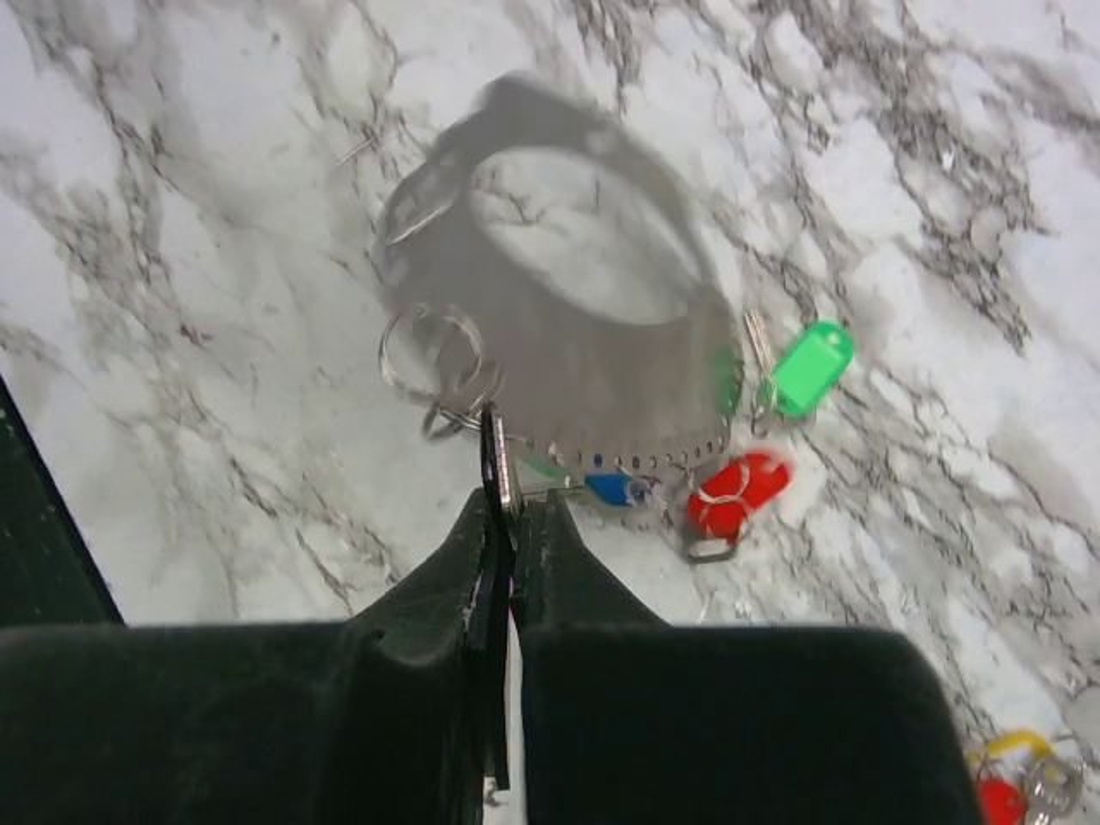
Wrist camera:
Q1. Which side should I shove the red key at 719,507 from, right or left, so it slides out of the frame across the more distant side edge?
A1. right

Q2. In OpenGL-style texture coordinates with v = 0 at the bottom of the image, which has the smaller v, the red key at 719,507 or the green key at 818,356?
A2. the red key

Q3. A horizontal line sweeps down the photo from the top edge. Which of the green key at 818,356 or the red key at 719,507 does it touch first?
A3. the green key

